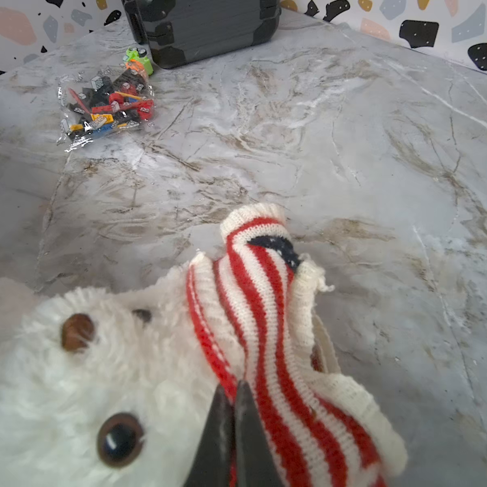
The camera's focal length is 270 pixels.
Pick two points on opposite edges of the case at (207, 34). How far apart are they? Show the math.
Physical size ~ 23.8 cm
Edge pixels: (133, 34), (272, 34)
Apparent size = 272 - 133 = 139 px
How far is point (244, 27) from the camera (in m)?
0.424
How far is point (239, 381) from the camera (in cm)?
9.2
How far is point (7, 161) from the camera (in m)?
0.357
